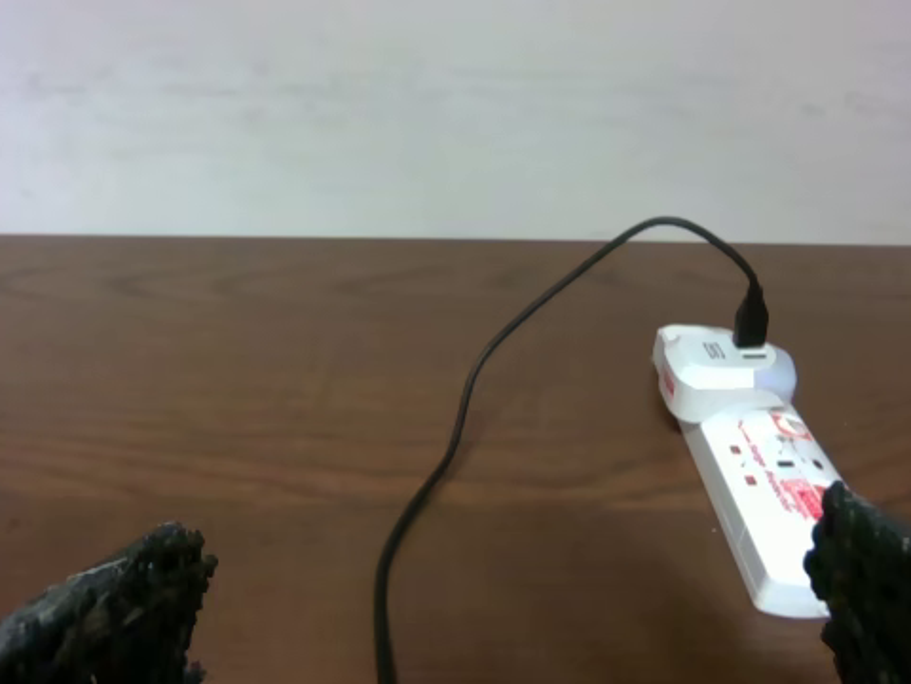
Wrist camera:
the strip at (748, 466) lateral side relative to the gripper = Right.
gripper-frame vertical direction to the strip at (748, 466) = Down.
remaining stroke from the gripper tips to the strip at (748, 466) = 18.8 centimeters.
